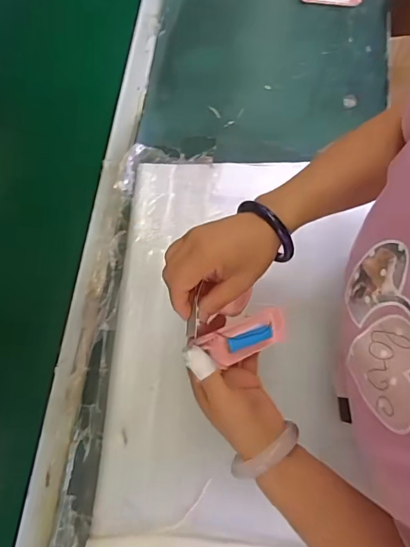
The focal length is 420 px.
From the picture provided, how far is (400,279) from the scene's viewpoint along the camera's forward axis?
0.30m

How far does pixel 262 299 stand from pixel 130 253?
19.8cm

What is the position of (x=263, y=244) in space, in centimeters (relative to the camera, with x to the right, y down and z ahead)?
(5.2, -2.6, 37.6)

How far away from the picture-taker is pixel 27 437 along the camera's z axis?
3.038ft

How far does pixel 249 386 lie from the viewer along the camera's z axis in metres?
0.45

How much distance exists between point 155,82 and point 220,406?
0.55m

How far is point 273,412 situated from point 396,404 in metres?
0.15

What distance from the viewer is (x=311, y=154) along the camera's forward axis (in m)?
0.65

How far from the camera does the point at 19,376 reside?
989mm

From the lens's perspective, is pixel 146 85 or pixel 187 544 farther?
pixel 146 85

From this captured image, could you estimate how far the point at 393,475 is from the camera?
0.984 feet

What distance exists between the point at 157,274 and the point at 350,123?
393 mm

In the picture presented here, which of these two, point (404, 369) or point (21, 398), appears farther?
point (21, 398)

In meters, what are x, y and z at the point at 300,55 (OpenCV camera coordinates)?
(0.168, -0.383, 0.708)

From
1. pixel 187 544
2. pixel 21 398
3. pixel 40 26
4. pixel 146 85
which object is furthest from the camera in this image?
pixel 21 398

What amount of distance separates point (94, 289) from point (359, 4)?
0.67m

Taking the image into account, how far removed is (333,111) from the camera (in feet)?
2.20

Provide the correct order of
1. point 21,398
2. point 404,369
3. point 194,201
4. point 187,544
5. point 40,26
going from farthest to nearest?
point 21,398
point 40,26
point 194,201
point 187,544
point 404,369

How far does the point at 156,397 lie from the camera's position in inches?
22.42

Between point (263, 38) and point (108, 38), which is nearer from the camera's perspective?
point (263, 38)

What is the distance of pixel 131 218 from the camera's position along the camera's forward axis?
2.054 ft

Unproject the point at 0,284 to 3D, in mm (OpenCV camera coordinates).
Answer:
(-483, 23, 1013)

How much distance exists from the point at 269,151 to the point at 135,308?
32.5 centimetres
